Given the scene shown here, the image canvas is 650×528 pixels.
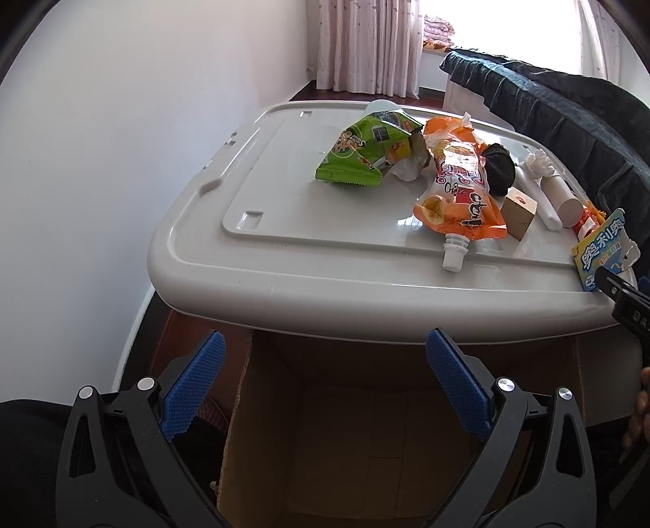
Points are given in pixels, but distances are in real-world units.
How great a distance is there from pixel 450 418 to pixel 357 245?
1.320 ft

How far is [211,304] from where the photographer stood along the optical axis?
17.7cm

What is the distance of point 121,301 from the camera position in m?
0.425

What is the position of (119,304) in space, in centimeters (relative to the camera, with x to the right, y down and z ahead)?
(-47.5, 9.3, 41.6)

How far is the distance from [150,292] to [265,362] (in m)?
0.480

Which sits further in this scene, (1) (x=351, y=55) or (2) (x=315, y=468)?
(1) (x=351, y=55)

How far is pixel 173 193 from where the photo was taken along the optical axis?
1.863ft

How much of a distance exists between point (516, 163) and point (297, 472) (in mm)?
649

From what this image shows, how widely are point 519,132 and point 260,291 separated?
0.787m

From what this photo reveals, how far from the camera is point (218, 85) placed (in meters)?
0.611

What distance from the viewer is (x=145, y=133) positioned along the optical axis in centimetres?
39.9

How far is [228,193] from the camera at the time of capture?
0.250 meters

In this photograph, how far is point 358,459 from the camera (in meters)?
0.332

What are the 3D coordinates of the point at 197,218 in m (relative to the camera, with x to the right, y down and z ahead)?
(-0.133, -0.046, 0.228)

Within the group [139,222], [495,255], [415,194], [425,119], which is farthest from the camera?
[139,222]

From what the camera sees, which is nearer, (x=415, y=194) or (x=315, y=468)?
(x=415, y=194)

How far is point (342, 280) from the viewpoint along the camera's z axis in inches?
6.87

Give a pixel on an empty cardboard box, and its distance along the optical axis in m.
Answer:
(366,447), 0.345 m
